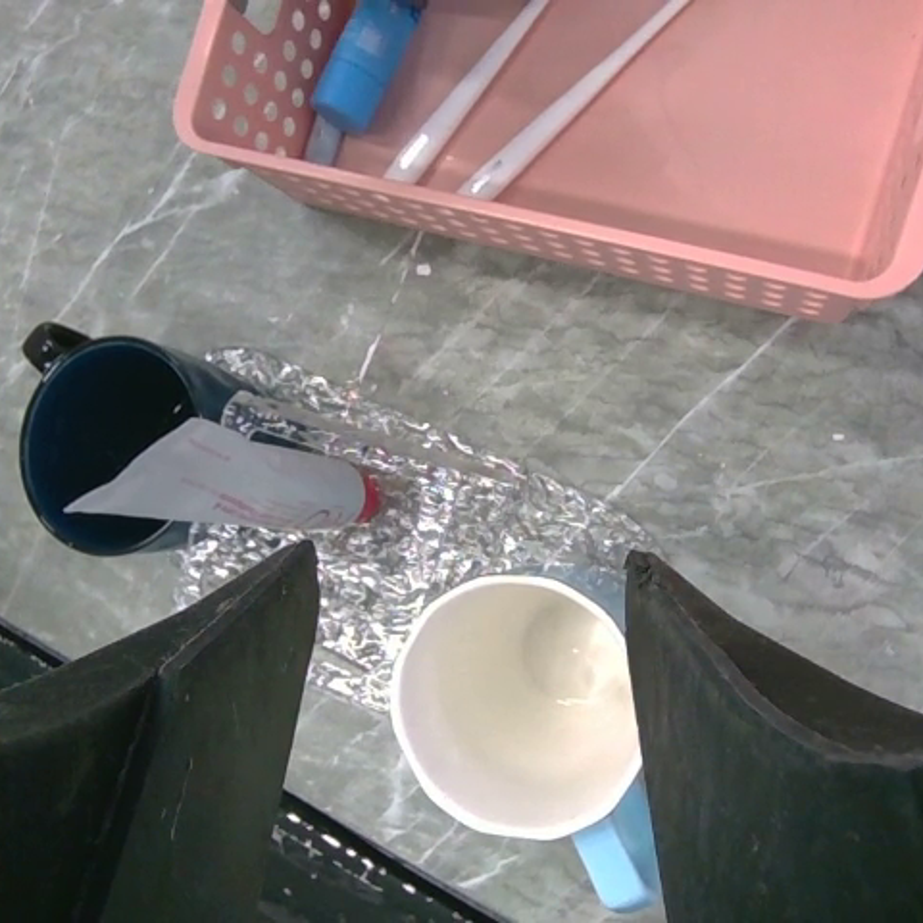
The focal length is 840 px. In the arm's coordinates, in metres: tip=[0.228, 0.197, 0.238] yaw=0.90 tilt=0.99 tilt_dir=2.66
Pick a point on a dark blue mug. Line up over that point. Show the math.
Dark blue mug: pixel (124, 385)
Going straight down, the gripper lands at: (632, 547)
Offset right in the picture: about -0.216 m
Offset up in the picture: about 0.073 m
Picture right, in the arm's axes = (cos(yaw), sin(yaw)) = (cos(0.90), sin(0.90)) = (0.622, 0.783)
Picture up, in the arm's axes = (-sin(yaw), cos(yaw)) = (-0.783, 0.622)
Move = offset right * picture right + offset up * picture up = -0.216 * (0.622, 0.783) + 0.073 * (-0.783, 0.622) = (-0.192, -0.124) m
Goal = tip + move = (0.228, 0.197) + (-0.192, -0.124) = (0.036, 0.073) m
Length of the move = sqrt((-0.192)^2 + (-0.124)^2) = 0.229 m
Already lined up (within 0.02 m)? 0.229 >= 0.02, so no
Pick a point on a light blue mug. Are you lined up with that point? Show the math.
Light blue mug: pixel (514, 706)
Going straight down, the gripper lands at: (632, 547)
Offset right in the picture: about -0.044 m
Offset up in the picture: about -0.063 m
Picture right, in the arm's axes = (cos(yaw), sin(yaw)) = (cos(0.90), sin(0.90)) = (0.622, 0.783)
Picture up, in the arm's axes = (-sin(yaw), cos(yaw)) = (-0.783, 0.622)
Move = offset right * picture right + offset up * picture up = -0.044 * (0.622, 0.783) + (-0.063) * (-0.783, 0.622) = (0.022, -0.074) m
Goal = tip + move = (0.228, 0.197) + (0.022, -0.074) = (0.250, 0.123) m
Length of the move = sqrt(0.022^2 + (-0.074)^2) = 0.077 m
Lined up (within 0.02 m)? 0.077 >= 0.02, so no
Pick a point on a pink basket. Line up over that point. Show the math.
Pink basket: pixel (739, 183)
Going straight down, the gripper lands at: (632, 547)
Offset right in the picture: about 0.050 m
Offset up in the picture: about 0.158 m
Picture right, in the arm's axes = (cos(yaw), sin(yaw)) = (cos(0.90), sin(0.90)) = (0.622, 0.783)
Picture up, in the arm's axes = (-sin(yaw), cos(yaw)) = (-0.783, 0.622)
Move = offset right * picture right + offset up * picture up = 0.050 * (0.622, 0.783) + 0.158 * (-0.783, 0.622) = (-0.093, 0.137) m
Goal = tip + move = (0.228, 0.197) + (-0.093, 0.137) = (0.135, 0.334) m
Length of the move = sqrt((-0.093)^2 + 0.137^2) = 0.166 m
Already lined up (within 0.02 m)? 0.166 >= 0.02, so no
